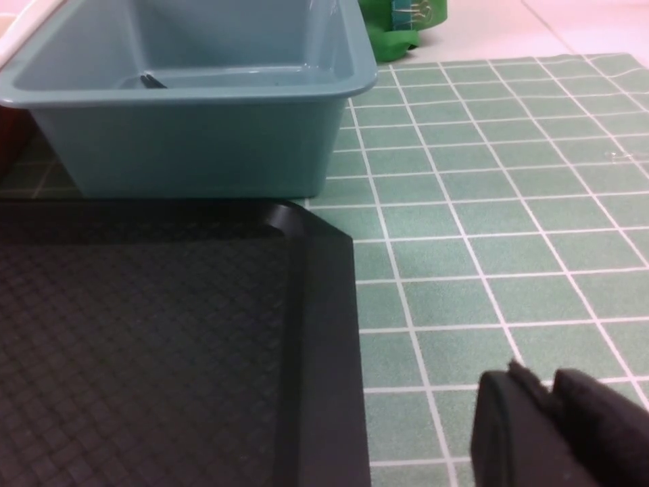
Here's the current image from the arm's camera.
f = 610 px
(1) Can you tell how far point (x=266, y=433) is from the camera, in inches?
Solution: ~10.4 inches.
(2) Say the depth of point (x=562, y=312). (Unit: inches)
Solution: ~12.9 inches.
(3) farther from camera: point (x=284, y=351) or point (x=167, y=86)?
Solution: Point (x=167, y=86).
